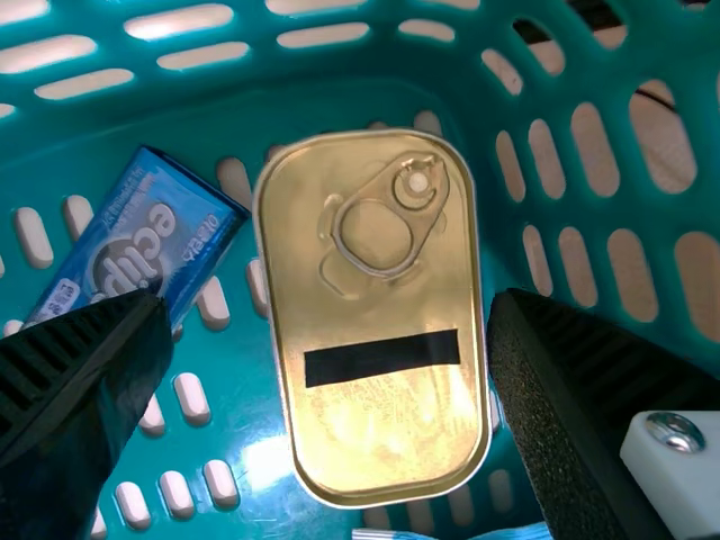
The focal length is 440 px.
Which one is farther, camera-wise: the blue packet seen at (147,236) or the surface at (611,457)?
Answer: The blue packet seen at (147,236)
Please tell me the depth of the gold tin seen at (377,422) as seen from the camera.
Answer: 12.1 cm
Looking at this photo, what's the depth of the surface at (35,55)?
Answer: 10.4 cm
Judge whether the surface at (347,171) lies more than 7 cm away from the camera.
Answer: Yes
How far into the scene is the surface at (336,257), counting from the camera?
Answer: 11.4 cm
